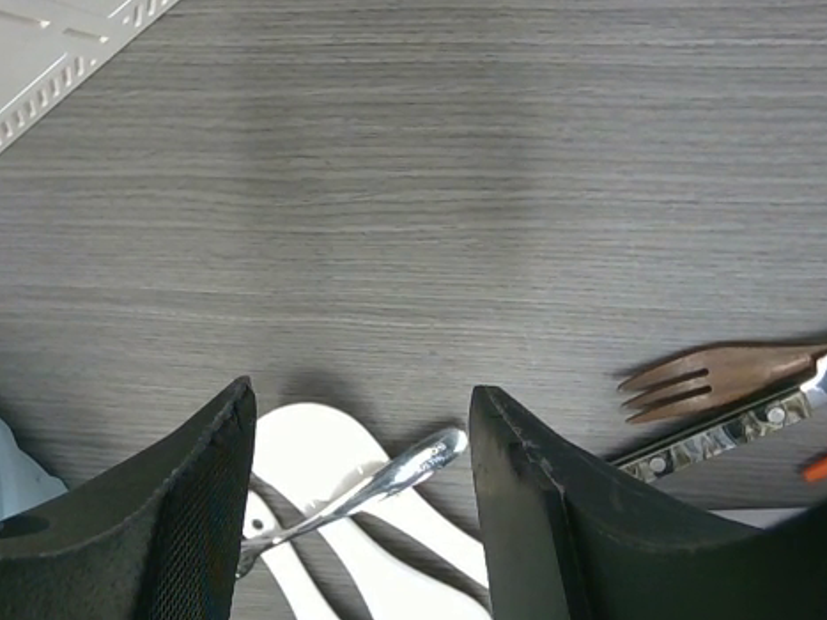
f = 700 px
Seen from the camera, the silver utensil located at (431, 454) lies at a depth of 27 cm.
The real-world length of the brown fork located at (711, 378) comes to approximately 7 cm.
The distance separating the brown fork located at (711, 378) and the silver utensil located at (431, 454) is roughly 11 cm.
